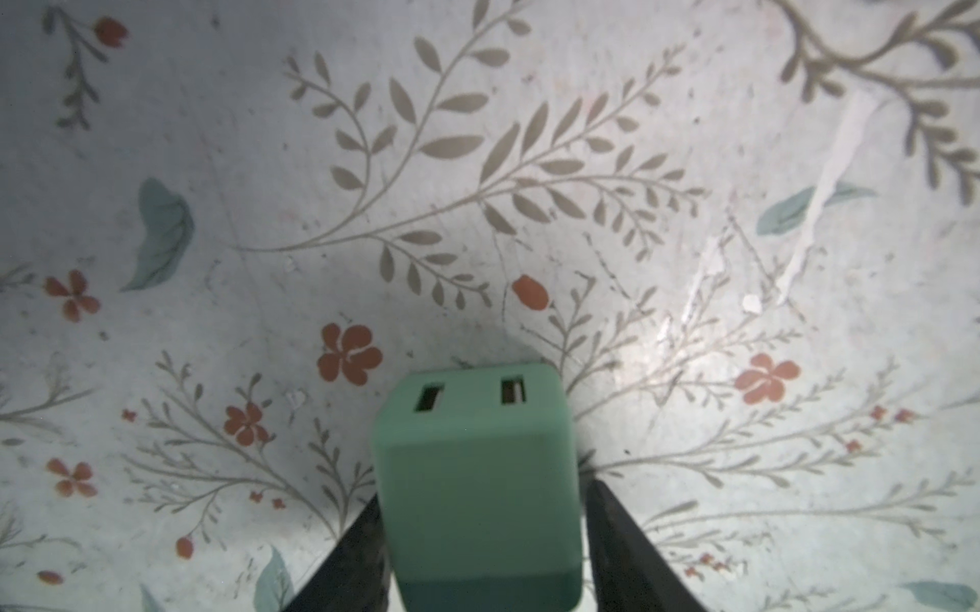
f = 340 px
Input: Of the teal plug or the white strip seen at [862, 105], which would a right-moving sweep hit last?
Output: the white strip
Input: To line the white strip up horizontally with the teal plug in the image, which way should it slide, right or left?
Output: left
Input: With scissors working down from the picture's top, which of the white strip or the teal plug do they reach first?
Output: the white strip
